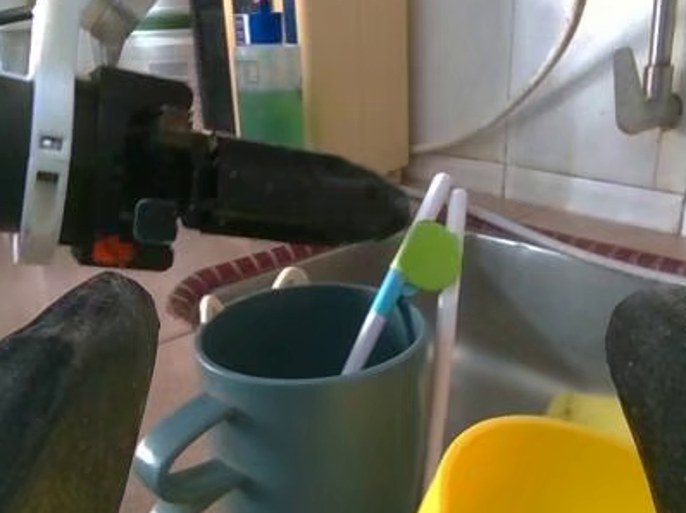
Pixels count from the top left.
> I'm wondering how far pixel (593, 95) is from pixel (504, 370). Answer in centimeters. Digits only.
27.5
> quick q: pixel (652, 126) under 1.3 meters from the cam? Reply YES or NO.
YES.
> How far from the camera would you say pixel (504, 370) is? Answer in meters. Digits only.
0.676
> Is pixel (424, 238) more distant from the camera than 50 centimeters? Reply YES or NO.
NO.
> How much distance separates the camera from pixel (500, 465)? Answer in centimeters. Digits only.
19.1
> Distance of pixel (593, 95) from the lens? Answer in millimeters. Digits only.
650
